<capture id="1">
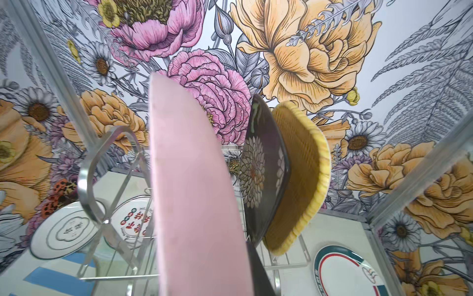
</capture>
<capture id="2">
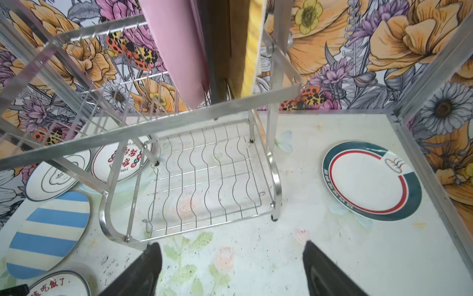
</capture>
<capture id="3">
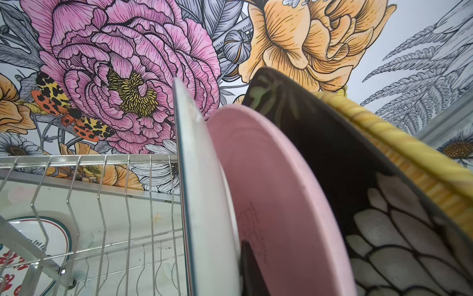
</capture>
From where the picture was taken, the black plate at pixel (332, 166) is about 4 in away.
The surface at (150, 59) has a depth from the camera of 12 in.
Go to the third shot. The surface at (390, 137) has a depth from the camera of 4 in.
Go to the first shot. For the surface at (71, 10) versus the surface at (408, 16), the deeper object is the surface at (71, 10).
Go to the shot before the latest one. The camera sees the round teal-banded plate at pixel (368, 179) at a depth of 16 in.
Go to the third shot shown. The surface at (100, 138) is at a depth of 16 in.
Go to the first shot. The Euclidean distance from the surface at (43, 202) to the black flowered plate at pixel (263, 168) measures 30 in.
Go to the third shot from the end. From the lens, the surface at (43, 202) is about 22 in away.
